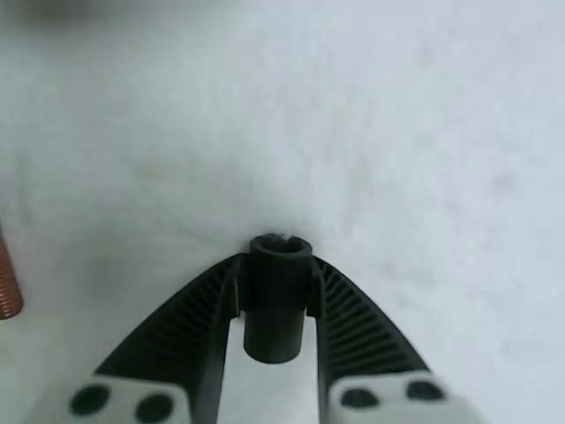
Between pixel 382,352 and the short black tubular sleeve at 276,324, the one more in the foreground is pixel 382,352.
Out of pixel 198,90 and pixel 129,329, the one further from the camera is pixel 129,329.
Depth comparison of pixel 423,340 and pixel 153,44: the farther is pixel 423,340.
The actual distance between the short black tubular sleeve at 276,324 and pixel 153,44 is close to 9.6 centimeters.
